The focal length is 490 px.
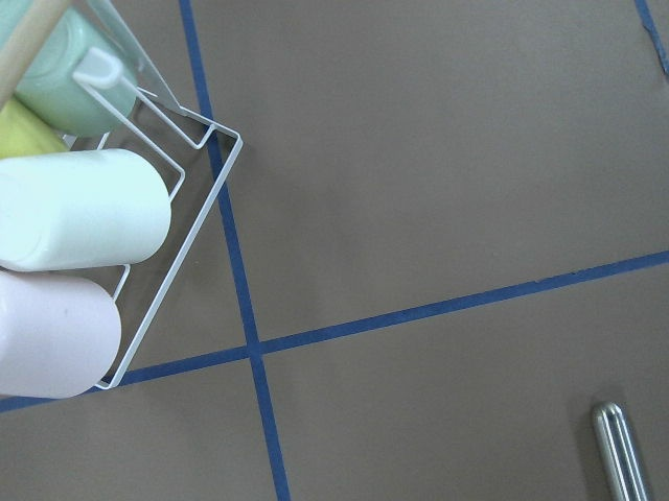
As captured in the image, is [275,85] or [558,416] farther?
[275,85]

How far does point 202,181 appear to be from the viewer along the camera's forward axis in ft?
1.31

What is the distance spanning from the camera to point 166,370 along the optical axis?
377 millimetres

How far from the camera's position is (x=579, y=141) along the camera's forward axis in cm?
41.1

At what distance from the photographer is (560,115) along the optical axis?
41.5cm

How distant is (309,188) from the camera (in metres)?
0.40

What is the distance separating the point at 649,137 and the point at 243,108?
1.138ft

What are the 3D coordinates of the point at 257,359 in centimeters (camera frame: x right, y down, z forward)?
(-6.0, 8.3, 38.0)

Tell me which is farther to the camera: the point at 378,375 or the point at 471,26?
the point at 471,26

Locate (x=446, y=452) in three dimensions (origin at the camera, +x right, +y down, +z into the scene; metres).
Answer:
(0.085, 0.152, 0.370)

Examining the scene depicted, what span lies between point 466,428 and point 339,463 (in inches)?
3.98

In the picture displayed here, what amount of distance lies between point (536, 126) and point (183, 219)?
306 mm

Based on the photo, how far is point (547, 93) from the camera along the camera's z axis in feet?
1.37

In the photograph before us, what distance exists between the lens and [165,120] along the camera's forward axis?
0.38 meters

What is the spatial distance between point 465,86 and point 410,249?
152mm

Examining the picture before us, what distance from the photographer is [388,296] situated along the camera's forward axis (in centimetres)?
38.8

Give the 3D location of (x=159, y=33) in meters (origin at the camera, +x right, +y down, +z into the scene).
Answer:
(-0.153, -0.191, 0.422)

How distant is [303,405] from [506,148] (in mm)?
268

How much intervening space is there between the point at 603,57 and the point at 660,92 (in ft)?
0.19

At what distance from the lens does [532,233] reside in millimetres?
398

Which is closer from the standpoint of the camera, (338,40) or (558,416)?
(558,416)
